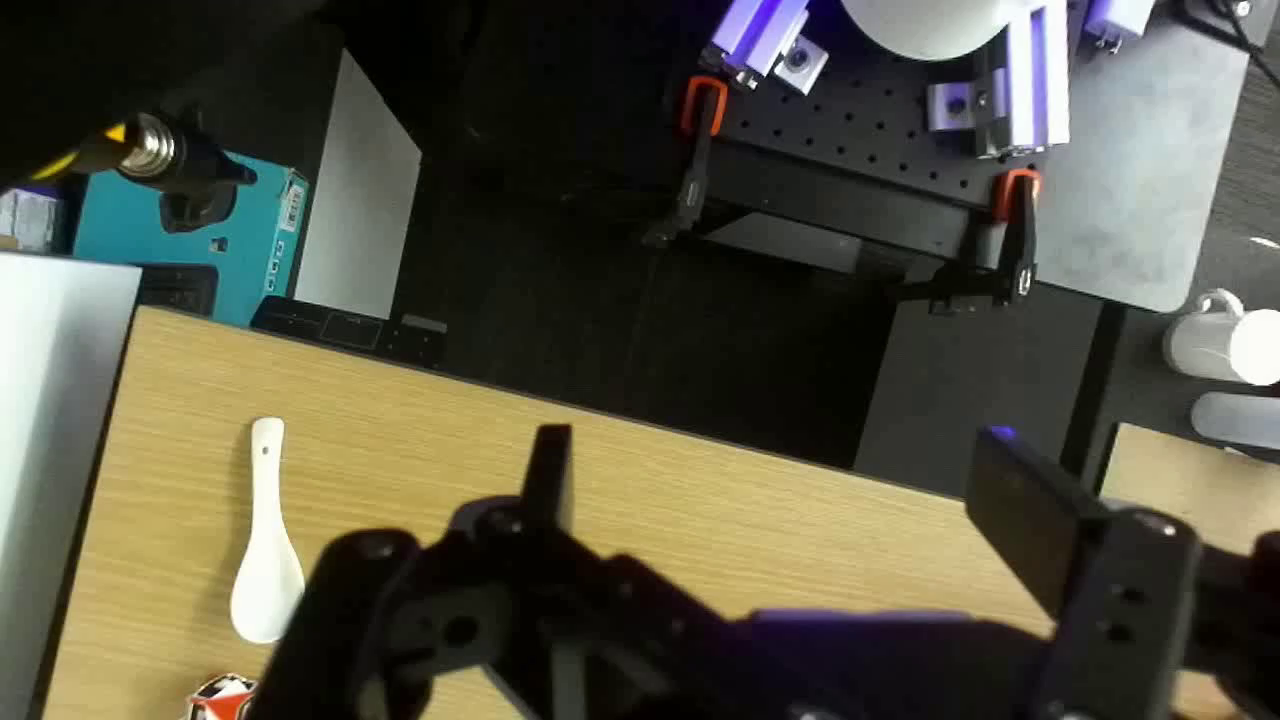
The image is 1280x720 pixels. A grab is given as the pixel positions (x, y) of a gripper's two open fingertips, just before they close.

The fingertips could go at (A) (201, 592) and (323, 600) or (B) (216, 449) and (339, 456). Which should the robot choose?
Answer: A

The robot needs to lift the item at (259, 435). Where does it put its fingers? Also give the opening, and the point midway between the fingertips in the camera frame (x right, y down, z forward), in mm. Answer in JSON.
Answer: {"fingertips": [[239, 529], [311, 535]], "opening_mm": 45, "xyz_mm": [-239, 111, 482]}

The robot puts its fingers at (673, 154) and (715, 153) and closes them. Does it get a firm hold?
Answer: Yes

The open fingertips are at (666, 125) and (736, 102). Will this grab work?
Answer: No

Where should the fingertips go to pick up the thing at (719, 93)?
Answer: [[674, 144], [719, 157]]

